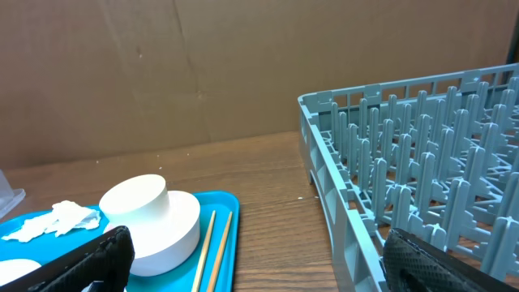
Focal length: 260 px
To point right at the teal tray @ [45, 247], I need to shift 31.4 cm left and 22.7 cm down.
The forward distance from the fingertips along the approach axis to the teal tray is 21.3 cm.
